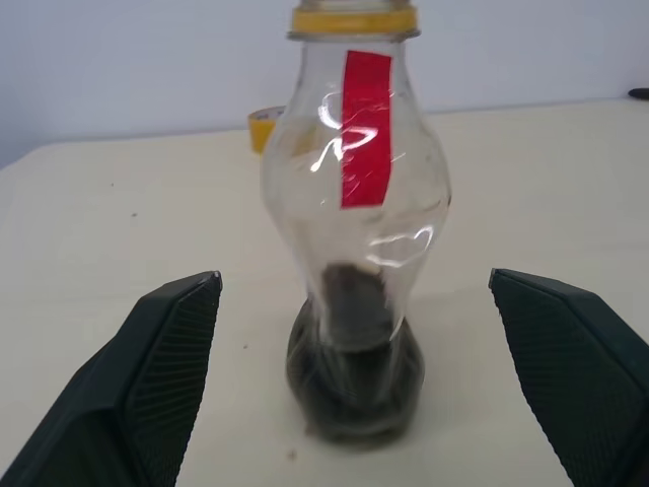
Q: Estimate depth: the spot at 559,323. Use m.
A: 0.074 m
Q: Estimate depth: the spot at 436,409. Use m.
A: 0.174 m
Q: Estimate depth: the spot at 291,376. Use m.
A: 0.165 m
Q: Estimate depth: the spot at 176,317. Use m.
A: 0.073 m
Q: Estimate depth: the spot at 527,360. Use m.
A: 0.085 m
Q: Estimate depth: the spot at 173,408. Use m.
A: 0.071 m
